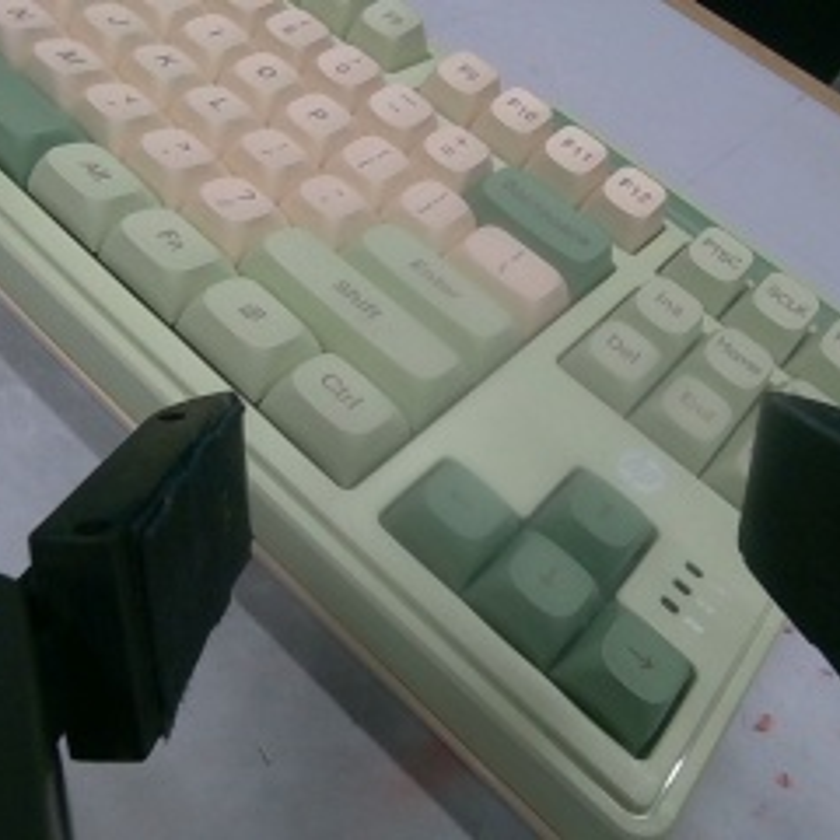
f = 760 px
Before I do anything, I need to know how wide the Ctrl key at pixel (327,407) is. (Unit: cm) -> 2.3cm.
Depth reading at the keyboard (cm)? -> 16.2cm.
